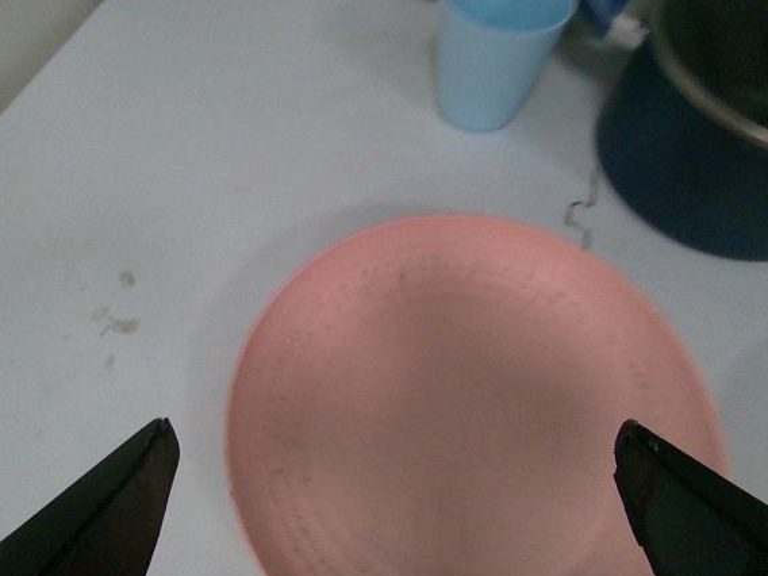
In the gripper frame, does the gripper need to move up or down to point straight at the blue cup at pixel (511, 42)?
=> Up.
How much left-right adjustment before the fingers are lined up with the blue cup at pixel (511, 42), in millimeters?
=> Right by 89 mm.
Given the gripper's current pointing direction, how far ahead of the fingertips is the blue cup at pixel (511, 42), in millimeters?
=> Roughly 253 mm.
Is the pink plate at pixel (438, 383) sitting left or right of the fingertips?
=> Right.
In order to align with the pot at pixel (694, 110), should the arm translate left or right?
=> Right.
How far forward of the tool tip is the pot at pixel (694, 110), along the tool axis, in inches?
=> Roughly 8.0 in.
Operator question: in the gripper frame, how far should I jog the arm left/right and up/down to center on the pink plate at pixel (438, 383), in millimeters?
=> Right by 45 mm, down by 104 mm.
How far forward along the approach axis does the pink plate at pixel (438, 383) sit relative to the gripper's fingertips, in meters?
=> Roughly 0.147 m.
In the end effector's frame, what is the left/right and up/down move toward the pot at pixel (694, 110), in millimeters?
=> Right by 171 mm, up by 23 mm.
